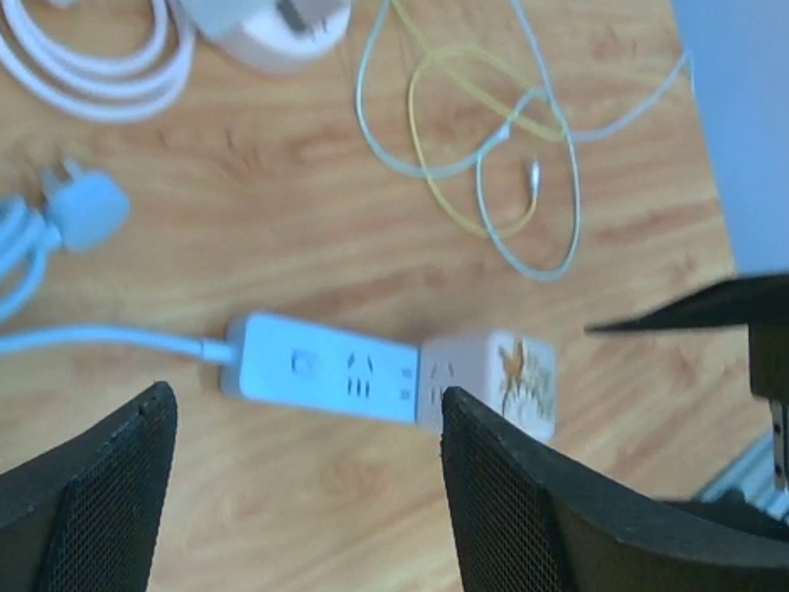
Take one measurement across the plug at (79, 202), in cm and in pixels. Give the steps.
Real size ~ 3.2 cm
Endpoints: (50, 222), (112, 181)
Size in the image = sqrt((112 - 50)**2 + (222 - 181)**2) = 74 px
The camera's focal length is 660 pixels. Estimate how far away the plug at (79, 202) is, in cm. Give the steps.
Distance from the camera = focal length * real size / size in the image = 660 * 3.2 / 74 = 28.5 cm
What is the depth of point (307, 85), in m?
0.406
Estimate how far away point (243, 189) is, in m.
0.370
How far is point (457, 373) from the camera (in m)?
0.361
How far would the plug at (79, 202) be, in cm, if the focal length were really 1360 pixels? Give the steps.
Distance from the camera = focal length * real size / size in the image = 1360 * 3.2 / 74 = 58.8 cm
